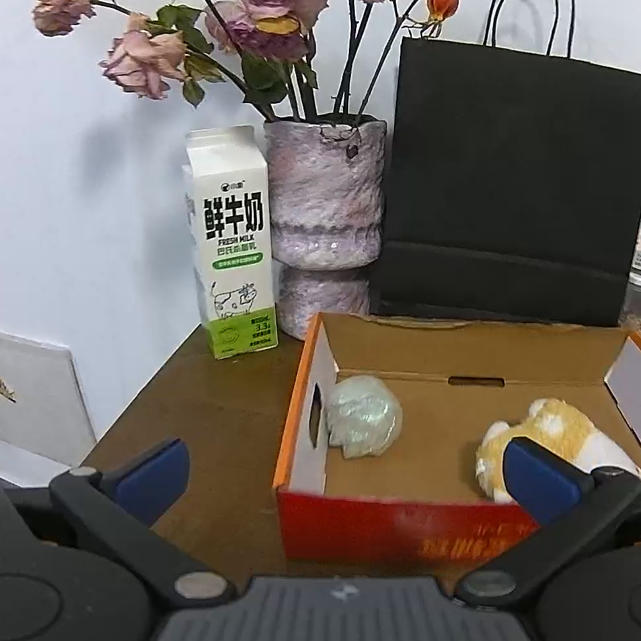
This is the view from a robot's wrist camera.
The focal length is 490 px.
Relative to the red cardboard box near (x=409, y=504), the vase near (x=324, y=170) in camera depth is farther.
Toward the red cardboard box near (x=409, y=504), the milk carton near (x=225, y=176) must move in the image in this vertical direction: down.
The side of the image the milk carton near (x=225, y=176) must move toward to reach the red cardboard box near (x=409, y=504) is the right.
